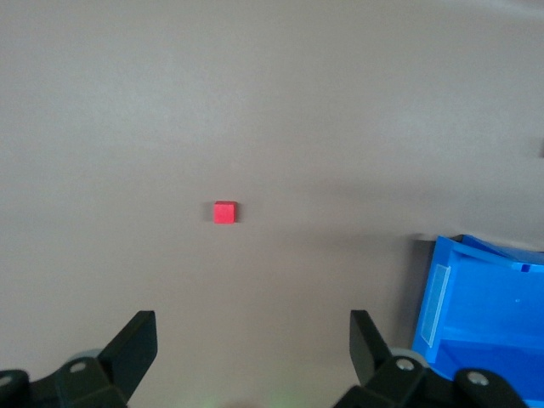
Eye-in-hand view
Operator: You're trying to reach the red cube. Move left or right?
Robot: left
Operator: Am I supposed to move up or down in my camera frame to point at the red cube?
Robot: up
